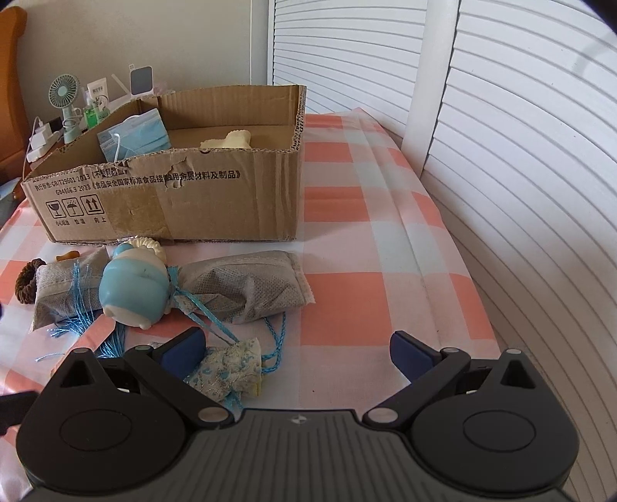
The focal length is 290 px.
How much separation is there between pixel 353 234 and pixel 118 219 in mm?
185

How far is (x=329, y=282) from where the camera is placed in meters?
0.188

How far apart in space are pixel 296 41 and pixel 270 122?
0.472 meters

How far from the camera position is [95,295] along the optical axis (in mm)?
156

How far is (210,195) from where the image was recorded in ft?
0.588

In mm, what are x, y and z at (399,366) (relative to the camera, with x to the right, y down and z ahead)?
(47, 50, 128)

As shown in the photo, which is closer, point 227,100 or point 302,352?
point 302,352

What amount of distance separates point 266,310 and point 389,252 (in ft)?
0.340

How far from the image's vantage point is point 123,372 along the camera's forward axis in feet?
0.259

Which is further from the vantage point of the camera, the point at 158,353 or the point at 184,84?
the point at 184,84

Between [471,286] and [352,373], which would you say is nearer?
[352,373]

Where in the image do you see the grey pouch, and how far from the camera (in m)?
(247,290), 0.157 m

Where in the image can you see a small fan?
(66, 104)

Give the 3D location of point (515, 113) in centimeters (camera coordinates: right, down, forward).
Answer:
(20.8, -14.7, 19.4)

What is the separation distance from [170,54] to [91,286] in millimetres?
915

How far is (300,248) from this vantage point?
21.0 cm

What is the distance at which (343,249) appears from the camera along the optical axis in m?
0.209

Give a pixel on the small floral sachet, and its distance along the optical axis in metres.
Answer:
(228, 371), 0.126 metres

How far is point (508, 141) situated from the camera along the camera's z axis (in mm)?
215

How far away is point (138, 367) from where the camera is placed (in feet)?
0.255
